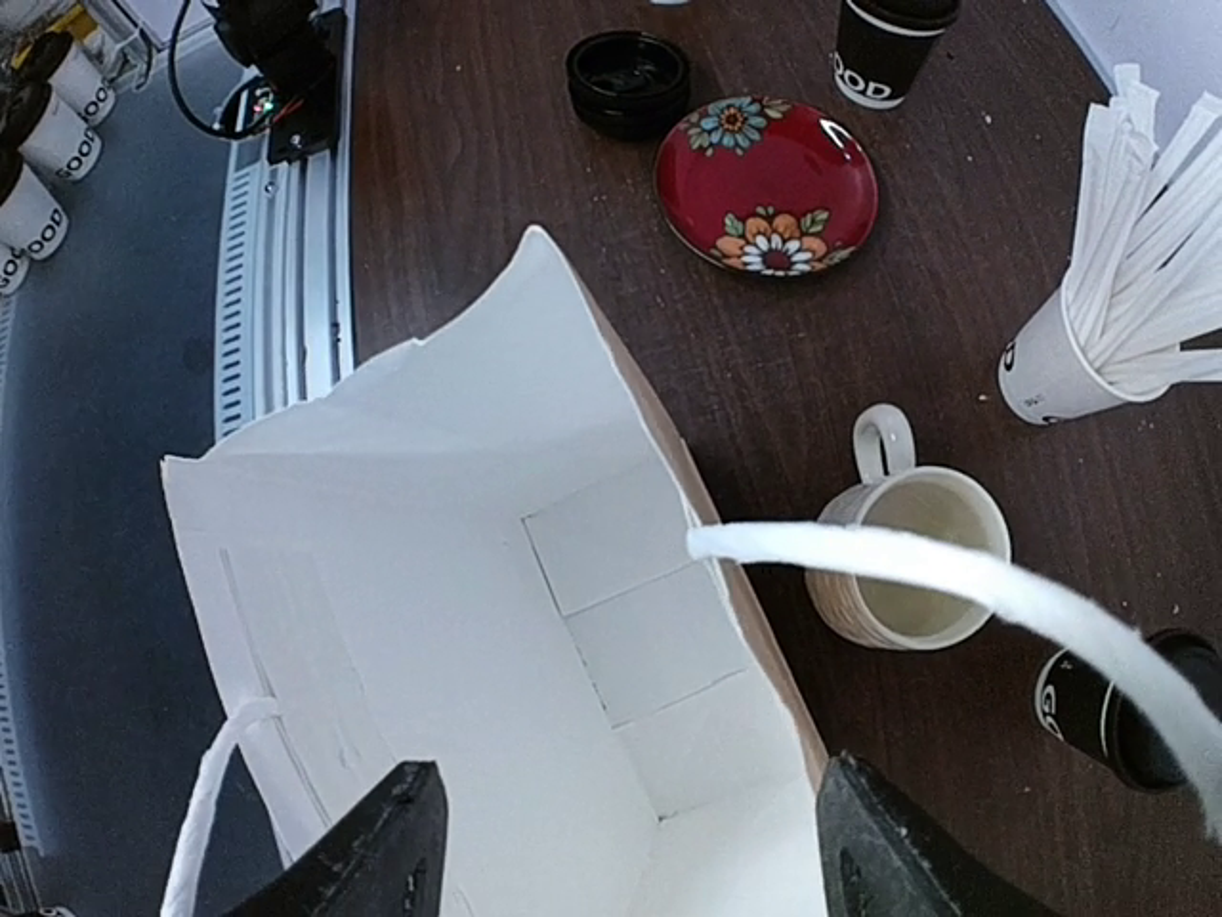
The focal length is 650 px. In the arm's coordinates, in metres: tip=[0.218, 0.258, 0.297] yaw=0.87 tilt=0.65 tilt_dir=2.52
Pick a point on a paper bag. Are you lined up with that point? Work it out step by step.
Paper bag: at (554, 602)
Going straight down, the gripper lands at: (660, 662)
Gap right in the image ≈ -0.057 m
Gap up in the image ≈ 0.035 m
Image right, in the arm's axes = (cos(yaw), sin(yaw)) = (cos(0.87), sin(0.87)) = (0.645, 0.764)
Image up, in the arm's axes = (-sin(yaw), cos(yaw)) = (-0.764, 0.645)
Move = gap right × image right + gap up × image up = -0.057 × (0.645, 0.764) + 0.035 × (-0.764, 0.645) = (-0.064, -0.021) m
New position = tip + move = (0.218, 0.258) + (-0.064, -0.021) = (0.154, 0.237) m
Length of the move = √((-0.064)² + (-0.021)²) = 0.067 m
Lined up (within 0.02 m)? 0.067 ≥ 0.02, so no
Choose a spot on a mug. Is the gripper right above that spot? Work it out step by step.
Mug: at (930, 501)
Going straight down, the gripper lands at: (660, 662)
Gap right in the image ≈ 0.148 m
Gap up in the image ≈ 0.080 m
Image right, in the arm's axes = (cos(yaw), sin(yaw)) = (cos(0.87), sin(0.87)) = (0.645, 0.764)
Image up, in the arm's axes = (-sin(yaw), cos(yaw)) = (-0.764, 0.645)
Move = gap right × image right + gap up × image up = 0.148 × (0.645, 0.764) + 0.080 × (-0.764, 0.645) = (0.034, 0.165) m
New position = tip + move = (0.218, 0.258) + (0.034, 0.165) = (0.252, 0.423) m
Length of the move = √(0.034² + 0.165²) = 0.168 m
Lined up (within 0.02 m)? 0.168 ≥ 0.02, so no
